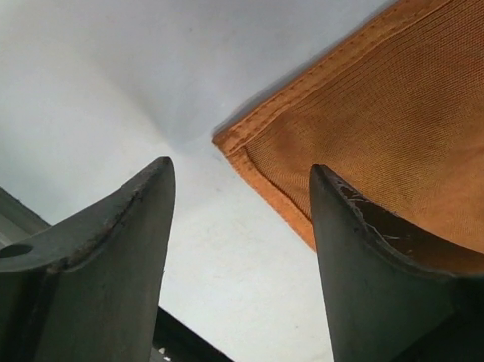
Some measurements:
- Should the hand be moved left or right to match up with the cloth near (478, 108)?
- I'd say right.
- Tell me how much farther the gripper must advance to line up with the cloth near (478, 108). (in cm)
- 1.3cm ahead.
